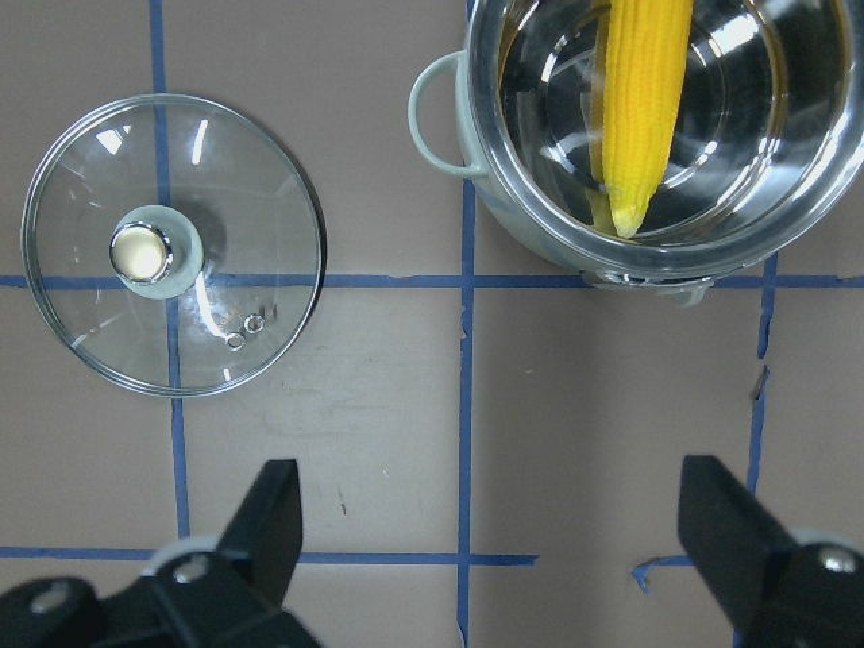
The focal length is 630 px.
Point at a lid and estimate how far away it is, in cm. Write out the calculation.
Pixel: (174, 245)
Endpoints: (51, 149), (292, 341)
Span in pixels = √((292 − 51)² + (341 − 149)²) = 308 px
True span ≈ 22.7 cm
Depth = focal length × true span ÷ span in pixels = 630 × 22.7 ÷ 308 = 46.4 cm
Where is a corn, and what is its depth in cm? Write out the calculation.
Pixel: (643, 108)
Endpoints: (604, 113), (677, 121)
Span in pixels = √((677 − 604)² + (121 − 113)²) = 73 px
True span ≈ 4.5 cm
Depth = focal length × true span ÷ span in pixels = 630 × 4.5 ÷ 73 = 38.8 cm
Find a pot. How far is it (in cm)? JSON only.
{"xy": [475, 130], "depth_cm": 33.9}
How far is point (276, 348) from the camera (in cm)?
49.0
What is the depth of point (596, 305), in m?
0.486
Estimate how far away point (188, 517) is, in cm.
50.9
